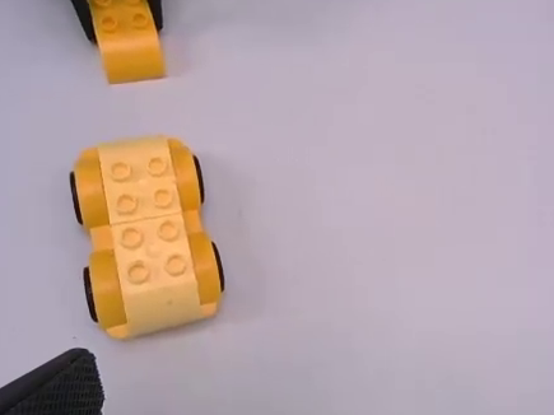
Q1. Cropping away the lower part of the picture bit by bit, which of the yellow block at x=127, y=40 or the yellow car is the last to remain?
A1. The yellow block

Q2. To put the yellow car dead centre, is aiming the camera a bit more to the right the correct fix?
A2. No

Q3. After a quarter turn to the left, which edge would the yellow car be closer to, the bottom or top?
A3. Bottom

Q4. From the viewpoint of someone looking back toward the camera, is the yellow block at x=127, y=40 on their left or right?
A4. Right

